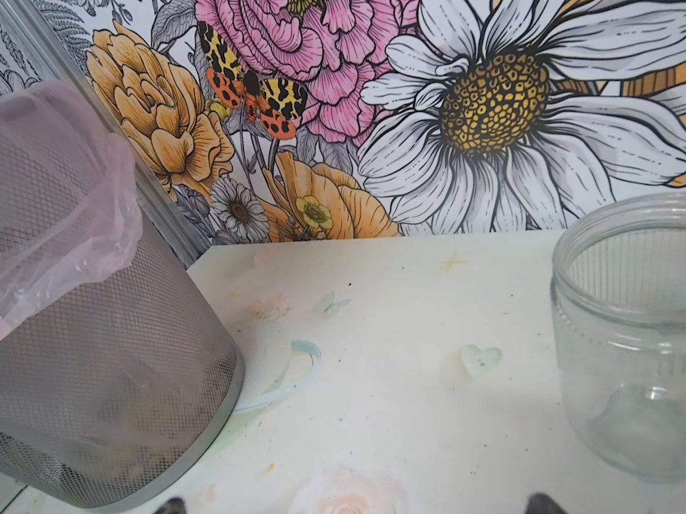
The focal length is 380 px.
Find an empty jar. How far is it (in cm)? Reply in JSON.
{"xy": [666, 335], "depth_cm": 13.8}
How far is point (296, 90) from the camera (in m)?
0.444
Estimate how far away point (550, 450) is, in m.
0.247
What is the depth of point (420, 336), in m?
0.364
